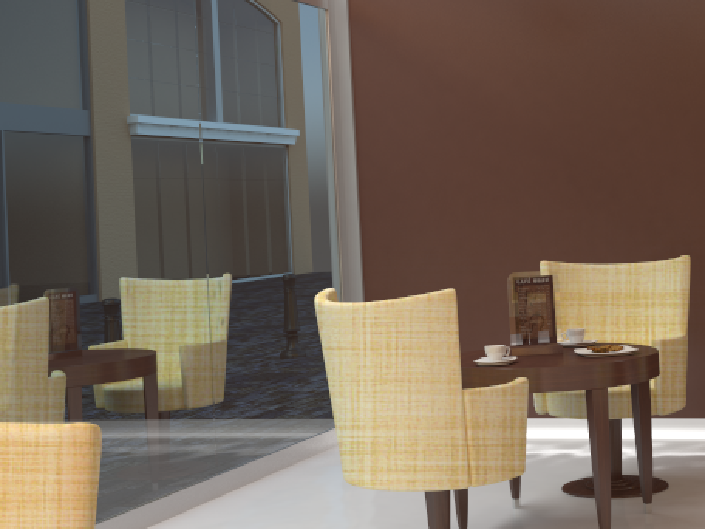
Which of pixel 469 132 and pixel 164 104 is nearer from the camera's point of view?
pixel 164 104

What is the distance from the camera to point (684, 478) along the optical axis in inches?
247

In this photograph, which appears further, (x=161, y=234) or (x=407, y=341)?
(x=161, y=234)

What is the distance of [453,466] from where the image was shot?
4616 mm

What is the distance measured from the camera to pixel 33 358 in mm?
5350

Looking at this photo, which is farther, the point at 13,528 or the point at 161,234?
the point at 161,234

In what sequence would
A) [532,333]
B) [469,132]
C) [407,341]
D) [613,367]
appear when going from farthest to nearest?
[469,132]
[532,333]
[613,367]
[407,341]

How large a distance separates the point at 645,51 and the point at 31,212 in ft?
11.7

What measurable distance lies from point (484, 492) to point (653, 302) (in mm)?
1170

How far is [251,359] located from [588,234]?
6.55 feet

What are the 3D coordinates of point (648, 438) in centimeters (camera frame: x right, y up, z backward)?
(121, -71, -562)

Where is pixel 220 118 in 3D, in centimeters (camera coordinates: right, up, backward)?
(-65, 72, -675)

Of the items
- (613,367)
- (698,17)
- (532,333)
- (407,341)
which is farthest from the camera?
(698,17)

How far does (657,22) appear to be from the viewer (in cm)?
729

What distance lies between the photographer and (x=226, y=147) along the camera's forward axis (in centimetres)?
680

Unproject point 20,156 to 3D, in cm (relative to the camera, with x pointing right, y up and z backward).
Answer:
(-126, 41, -531)

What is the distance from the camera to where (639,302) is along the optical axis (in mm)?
6416

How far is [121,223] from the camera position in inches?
233

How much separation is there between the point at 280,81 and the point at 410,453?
10.6 feet

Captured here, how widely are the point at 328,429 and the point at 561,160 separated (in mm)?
1989

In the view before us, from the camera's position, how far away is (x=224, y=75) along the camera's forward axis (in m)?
6.80

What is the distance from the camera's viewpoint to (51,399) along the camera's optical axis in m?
5.45

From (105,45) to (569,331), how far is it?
231 cm
